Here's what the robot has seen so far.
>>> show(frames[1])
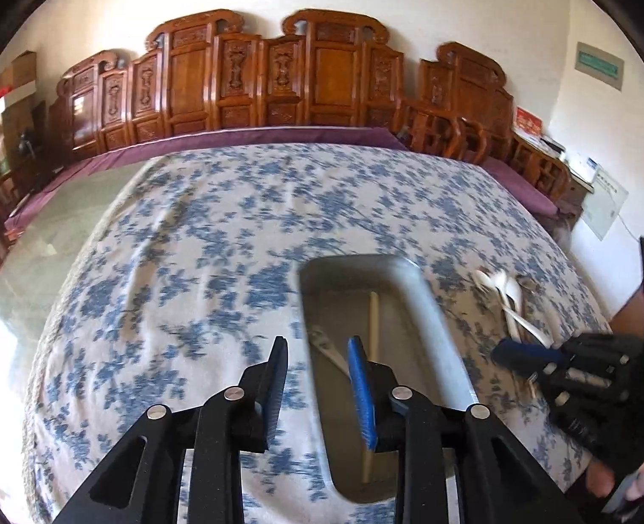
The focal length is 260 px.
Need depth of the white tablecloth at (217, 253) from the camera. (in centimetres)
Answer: Roughly 31.4cm.
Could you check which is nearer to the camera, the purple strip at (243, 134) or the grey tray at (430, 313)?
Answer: The grey tray.
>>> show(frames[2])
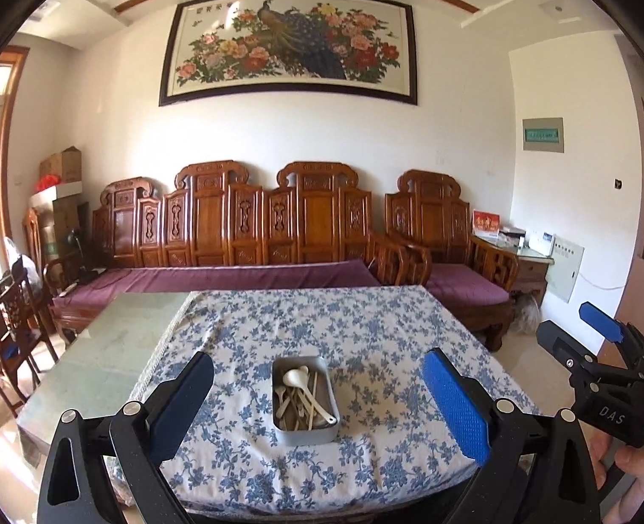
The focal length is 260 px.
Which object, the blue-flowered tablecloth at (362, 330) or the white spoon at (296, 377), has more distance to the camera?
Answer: The blue-flowered tablecloth.
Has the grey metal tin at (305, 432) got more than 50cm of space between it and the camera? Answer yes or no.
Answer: No.
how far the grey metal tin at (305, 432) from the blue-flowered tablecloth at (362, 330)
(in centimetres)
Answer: Roughly 43.6cm.
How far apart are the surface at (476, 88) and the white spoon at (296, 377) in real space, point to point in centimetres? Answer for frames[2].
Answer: Roughly 237.5cm.
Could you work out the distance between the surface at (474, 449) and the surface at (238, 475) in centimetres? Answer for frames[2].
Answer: Roughly 44.2cm.
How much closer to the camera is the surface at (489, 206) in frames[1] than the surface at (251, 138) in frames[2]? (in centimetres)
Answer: 103.5cm.
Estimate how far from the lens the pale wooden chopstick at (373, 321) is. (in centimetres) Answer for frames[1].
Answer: Roughly 25.8cm.
